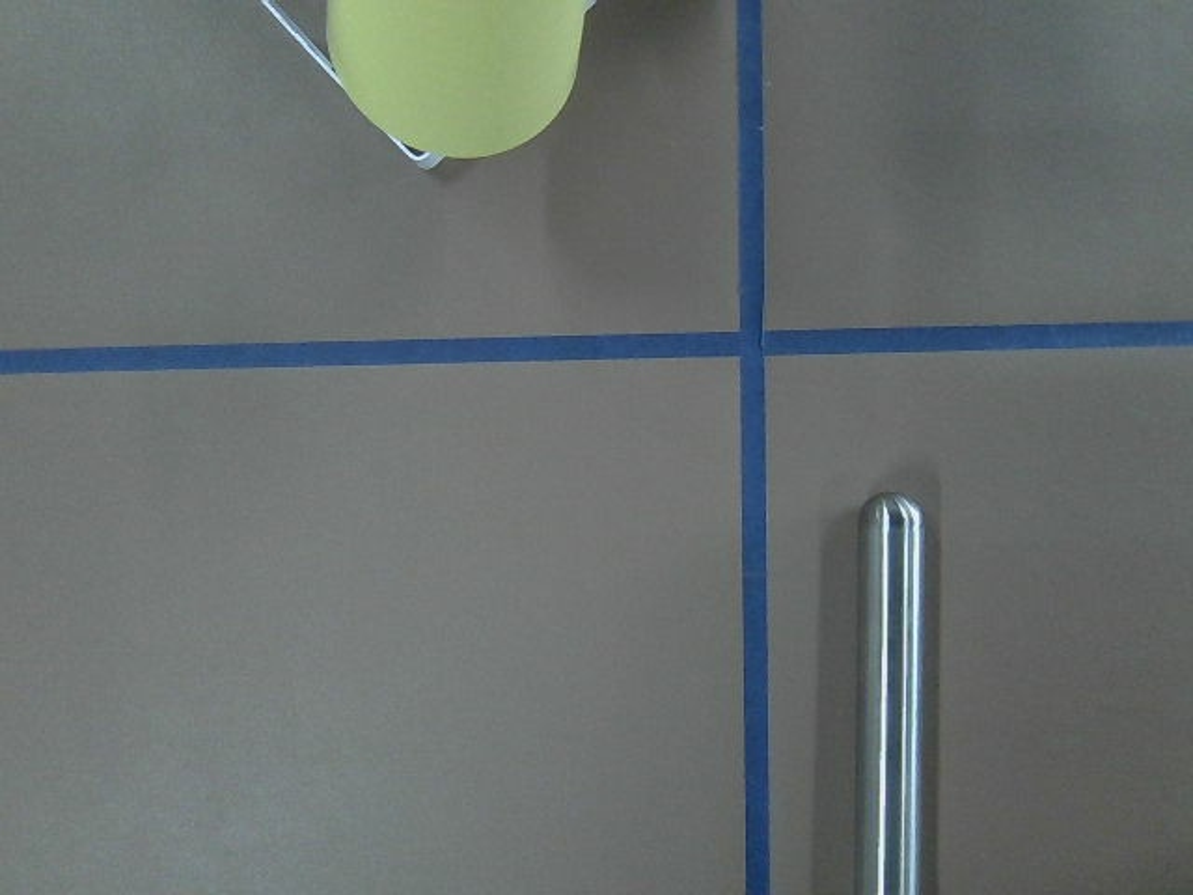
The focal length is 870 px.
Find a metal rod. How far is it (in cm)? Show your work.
Pixel: (888, 867)
Edge pixels: (860, 694), (923, 695)
Size in the image = sqrt((923 - 860)^2 + (695 - 694)^2) = 63 px
Real size ≈ 2.5 cm
Depth = focal length * real size / size in the image = 870 * 2.5 / 63 = 34.5 cm
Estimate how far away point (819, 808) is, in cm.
35.5
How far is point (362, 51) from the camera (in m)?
0.24
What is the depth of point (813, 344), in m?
0.34
